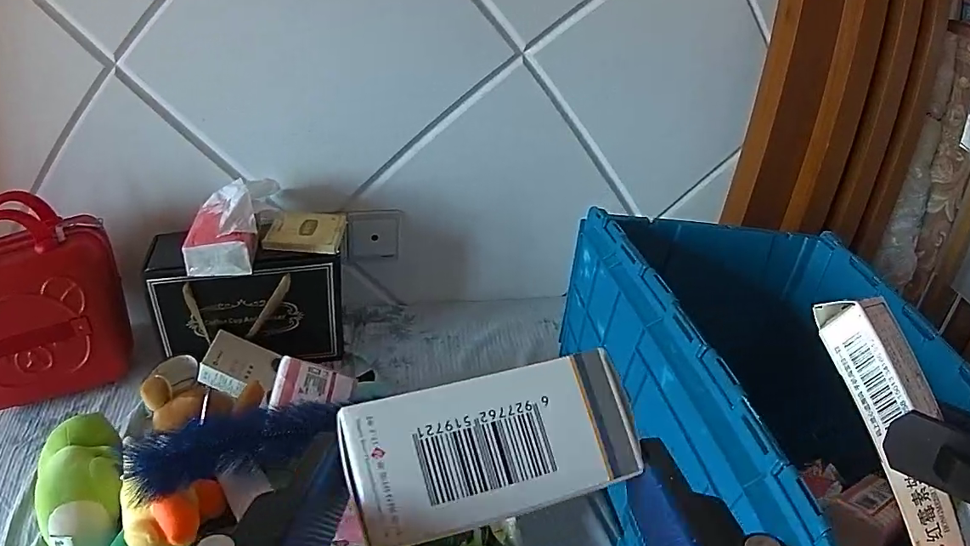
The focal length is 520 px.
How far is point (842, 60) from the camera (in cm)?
69.0
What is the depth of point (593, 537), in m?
0.557
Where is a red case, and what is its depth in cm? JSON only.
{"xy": [43, 281], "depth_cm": 49.6}
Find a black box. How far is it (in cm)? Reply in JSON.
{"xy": [307, 322], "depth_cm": 70.9}
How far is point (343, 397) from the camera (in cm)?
53.9
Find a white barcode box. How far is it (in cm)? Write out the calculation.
Location: (453, 457)
Edges: (473, 379), (505, 517)
Span in pixels = √((505 − 473)² + (517 − 379)²) = 142 px
Physical span ≈ 2.9 cm
Depth = focal length × physical span / span in pixels = 520 × 2.9 / 142 = 10.6 cm
